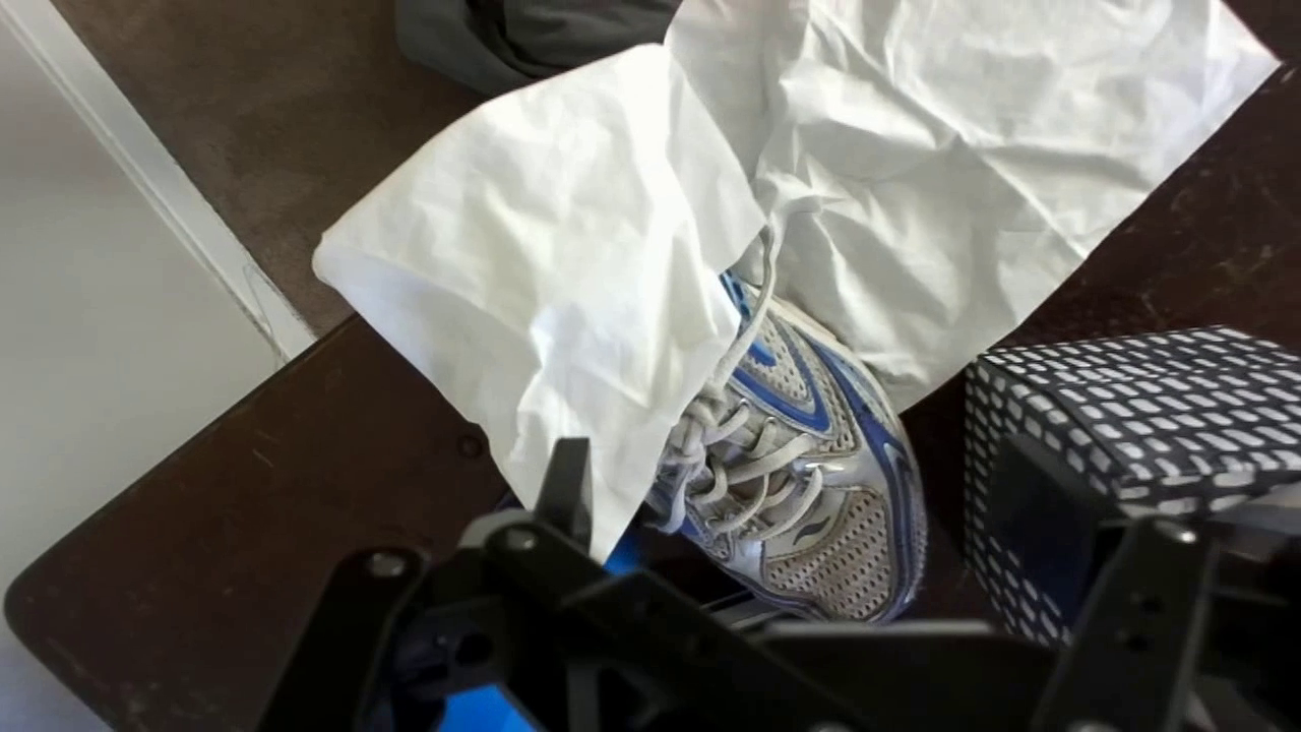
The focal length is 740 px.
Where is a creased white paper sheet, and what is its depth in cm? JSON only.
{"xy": [531, 255], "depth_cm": 21.2}
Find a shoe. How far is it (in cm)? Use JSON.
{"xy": [788, 486], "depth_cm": 29.3}
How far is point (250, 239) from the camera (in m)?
1.169
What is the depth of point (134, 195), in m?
1.065
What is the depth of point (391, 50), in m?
1.057
